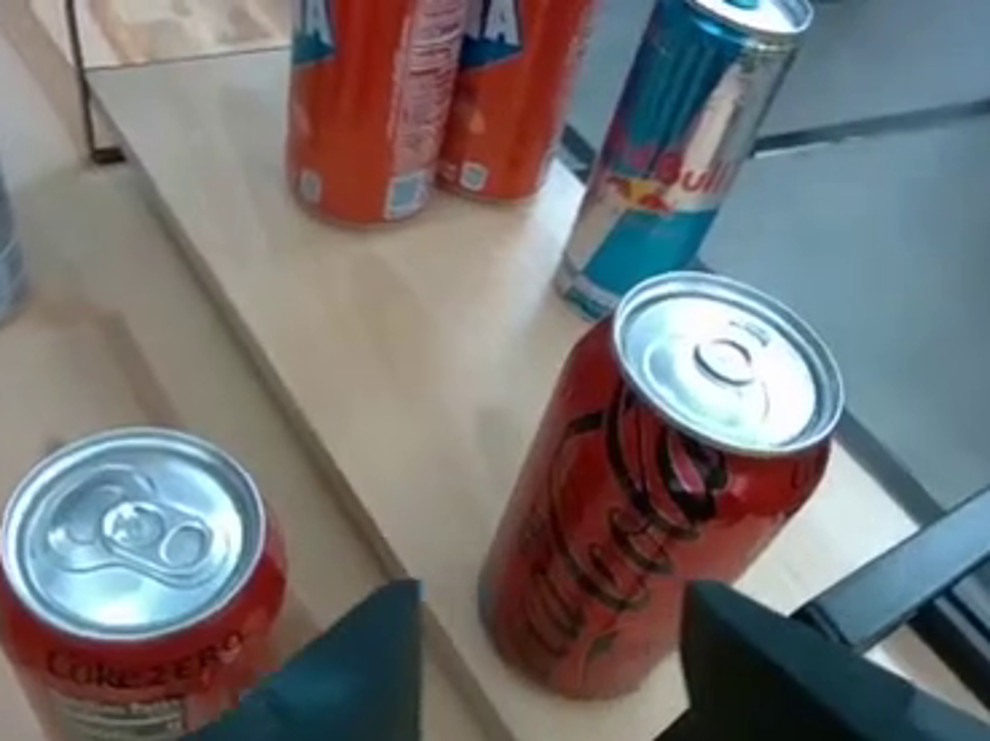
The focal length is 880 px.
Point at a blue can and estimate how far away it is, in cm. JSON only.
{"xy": [715, 57], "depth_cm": 28.4}
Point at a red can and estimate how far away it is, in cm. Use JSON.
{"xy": [677, 457], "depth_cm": 18.1}
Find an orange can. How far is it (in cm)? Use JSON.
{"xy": [374, 44], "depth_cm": 31.2}
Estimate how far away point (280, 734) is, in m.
0.066
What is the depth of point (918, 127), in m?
2.587
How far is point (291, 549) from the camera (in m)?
0.332
